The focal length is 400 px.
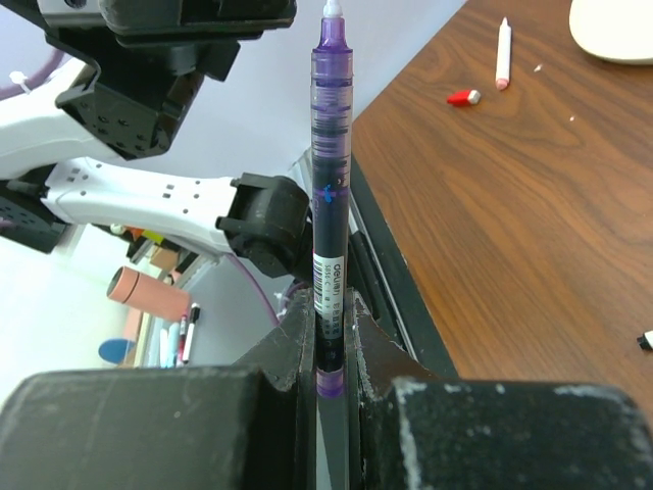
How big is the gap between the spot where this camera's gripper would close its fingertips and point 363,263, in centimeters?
30.4

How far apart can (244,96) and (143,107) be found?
0.40 m

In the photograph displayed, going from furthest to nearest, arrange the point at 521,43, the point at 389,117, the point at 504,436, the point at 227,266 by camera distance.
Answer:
the point at 227,266, the point at 389,117, the point at 521,43, the point at 504,436

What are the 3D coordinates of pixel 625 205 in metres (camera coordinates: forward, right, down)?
(0.277, 0.203, -0.032)

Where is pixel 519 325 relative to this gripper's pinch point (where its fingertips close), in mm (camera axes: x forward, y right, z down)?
(145, 138, 37)

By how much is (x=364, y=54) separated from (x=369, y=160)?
17.8cm

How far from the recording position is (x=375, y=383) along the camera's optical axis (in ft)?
0.23

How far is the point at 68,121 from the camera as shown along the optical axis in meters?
0.27

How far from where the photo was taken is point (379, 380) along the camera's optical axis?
7.1 cm

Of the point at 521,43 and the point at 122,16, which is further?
the point at 521,43

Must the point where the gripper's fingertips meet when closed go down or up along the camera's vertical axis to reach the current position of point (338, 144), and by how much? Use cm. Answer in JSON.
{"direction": "up", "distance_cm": 4.3}

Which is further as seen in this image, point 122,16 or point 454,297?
point 454,297

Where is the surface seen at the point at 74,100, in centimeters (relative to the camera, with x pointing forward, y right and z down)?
(24.6, -16.1, -9.4)

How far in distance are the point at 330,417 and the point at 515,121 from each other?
0.34 m

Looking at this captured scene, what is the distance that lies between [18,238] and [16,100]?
9.280 feet

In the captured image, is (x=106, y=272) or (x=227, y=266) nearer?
(x=227, y=266)

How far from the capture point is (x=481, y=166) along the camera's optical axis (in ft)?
1.29

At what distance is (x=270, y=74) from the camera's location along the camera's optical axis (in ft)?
1.95

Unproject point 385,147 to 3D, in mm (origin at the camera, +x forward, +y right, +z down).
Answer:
(536, 67, -139)

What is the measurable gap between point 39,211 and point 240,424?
1.547 feet

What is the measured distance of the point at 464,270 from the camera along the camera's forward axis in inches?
13.91

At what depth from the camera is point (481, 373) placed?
0.986ft

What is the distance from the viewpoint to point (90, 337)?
247.7 cm

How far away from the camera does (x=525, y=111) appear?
0.38 m

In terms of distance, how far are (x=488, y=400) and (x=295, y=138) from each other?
0.68 meters

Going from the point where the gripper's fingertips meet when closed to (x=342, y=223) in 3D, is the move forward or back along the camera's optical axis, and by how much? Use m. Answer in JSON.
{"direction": "back", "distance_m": 0.043}

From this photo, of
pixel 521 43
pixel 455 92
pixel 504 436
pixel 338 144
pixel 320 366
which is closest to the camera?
pixel 504 436
